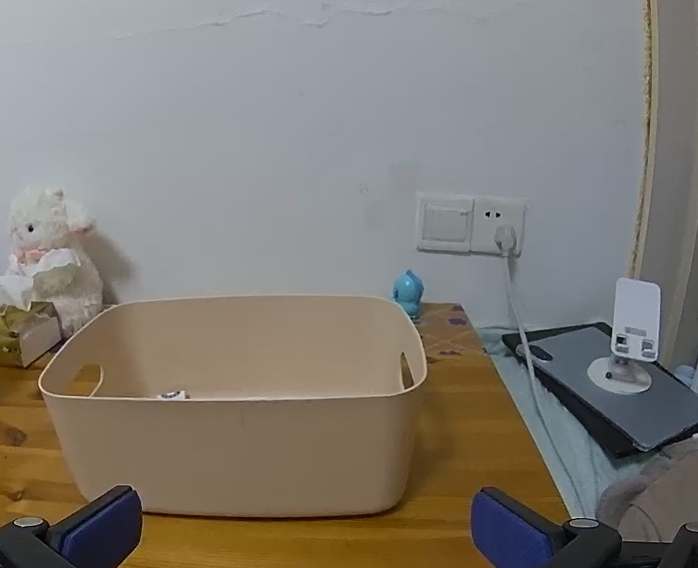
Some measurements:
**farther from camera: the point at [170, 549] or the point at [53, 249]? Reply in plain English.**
Ranking the point at [170, 549] and the point at [53, 249] by depth, the farther comes out as the point at [53, 249].

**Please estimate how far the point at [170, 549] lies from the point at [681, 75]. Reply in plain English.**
The distance separating the point at [170, 549] and the point at [681, 75] is roughly 38.3 inches.

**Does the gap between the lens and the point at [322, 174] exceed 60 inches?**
Nope.

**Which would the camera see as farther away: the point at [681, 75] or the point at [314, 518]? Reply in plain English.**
Between the point at [681, 75] and the point at [314, 518], the one lying at greater depth is the point at [681, 75].

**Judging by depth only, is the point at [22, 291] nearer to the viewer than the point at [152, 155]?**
Yep.

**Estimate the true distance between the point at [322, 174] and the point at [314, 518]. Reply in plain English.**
The distance from the point at [322, 174] to the point at [314, 518] is 21.4 inches.

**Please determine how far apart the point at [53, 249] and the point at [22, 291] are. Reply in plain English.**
The distance separating the point at [53, 249] and the point at [22, 291] is roughly 3.6 inches.

